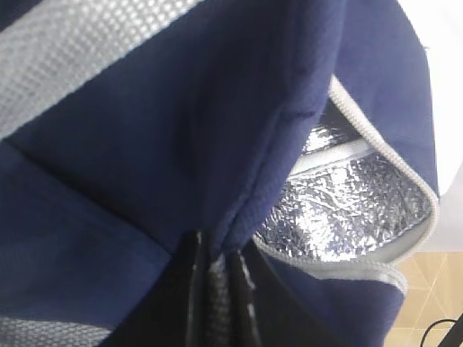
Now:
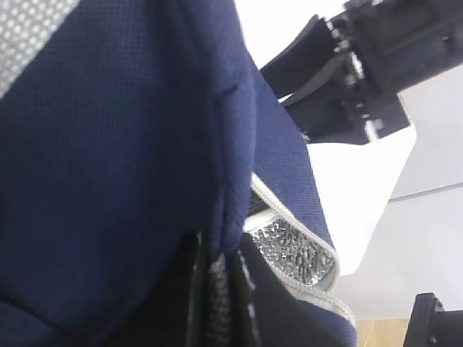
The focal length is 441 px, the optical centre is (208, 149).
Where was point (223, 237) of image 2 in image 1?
moved
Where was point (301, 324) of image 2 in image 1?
on the gripper
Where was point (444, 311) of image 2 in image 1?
out of view
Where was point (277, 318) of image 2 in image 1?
on the gripper
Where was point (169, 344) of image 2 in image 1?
on the gripper
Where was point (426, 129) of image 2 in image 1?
out of view
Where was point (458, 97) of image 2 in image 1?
out of view
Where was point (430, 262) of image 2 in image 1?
out of view
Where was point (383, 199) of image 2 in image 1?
out of view
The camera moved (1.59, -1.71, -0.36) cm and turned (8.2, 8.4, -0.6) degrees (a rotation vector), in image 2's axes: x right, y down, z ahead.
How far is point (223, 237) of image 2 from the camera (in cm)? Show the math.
Same point in image 1: it moved, so can't triangulate
Estimated depth ≈ 10.0 cm
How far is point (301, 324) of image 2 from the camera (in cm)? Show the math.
Same point in image 1: it moves with the camera, so can't triangulate
Estimated depth ≈ 7.5 cm
